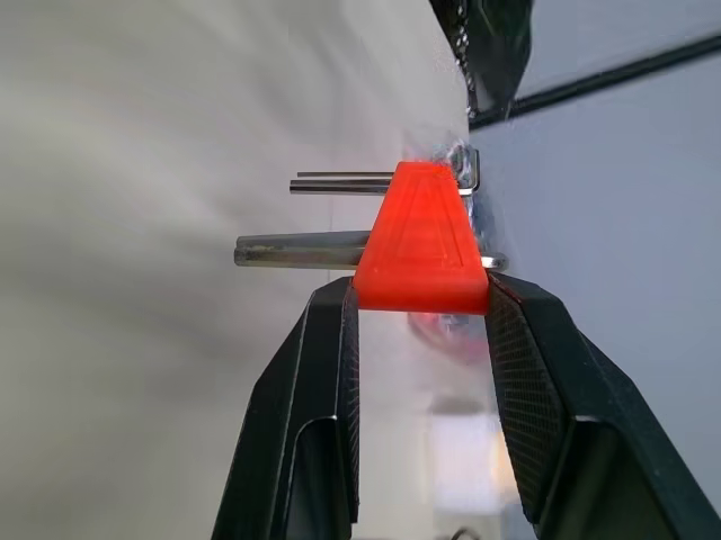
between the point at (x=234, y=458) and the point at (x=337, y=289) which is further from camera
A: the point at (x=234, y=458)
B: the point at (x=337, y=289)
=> B
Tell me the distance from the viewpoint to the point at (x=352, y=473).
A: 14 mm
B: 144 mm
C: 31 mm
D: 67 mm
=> D
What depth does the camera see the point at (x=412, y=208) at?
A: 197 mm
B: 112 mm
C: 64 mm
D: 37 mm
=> B
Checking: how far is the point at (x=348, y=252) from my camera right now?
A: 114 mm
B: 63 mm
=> A
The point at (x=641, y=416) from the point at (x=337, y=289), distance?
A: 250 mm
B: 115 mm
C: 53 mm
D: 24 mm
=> C
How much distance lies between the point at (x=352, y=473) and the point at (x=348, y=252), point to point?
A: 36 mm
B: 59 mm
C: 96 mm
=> B
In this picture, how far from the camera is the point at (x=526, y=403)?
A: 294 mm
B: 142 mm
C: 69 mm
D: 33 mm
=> C
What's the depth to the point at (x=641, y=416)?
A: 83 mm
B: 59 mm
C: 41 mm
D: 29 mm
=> B
